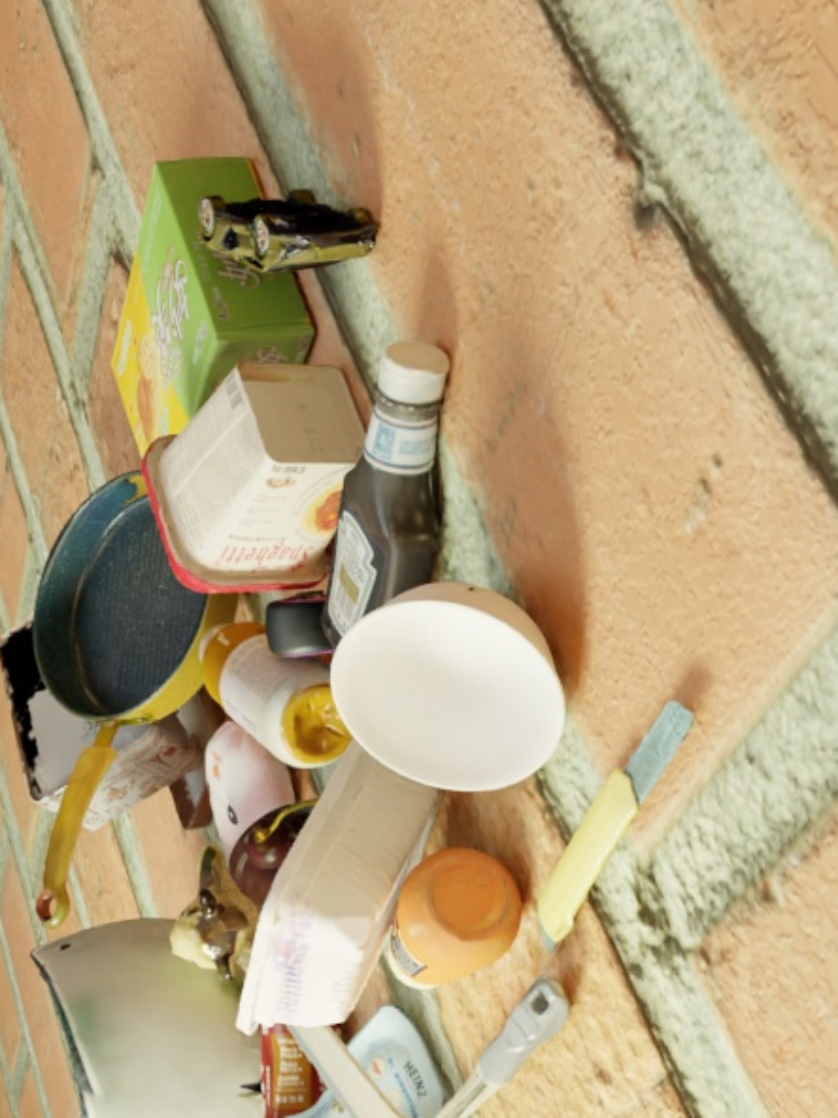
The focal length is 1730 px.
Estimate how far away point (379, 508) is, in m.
0.95
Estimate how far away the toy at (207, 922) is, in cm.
122.9
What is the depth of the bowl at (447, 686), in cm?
87.3
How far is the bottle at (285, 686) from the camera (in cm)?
117.1
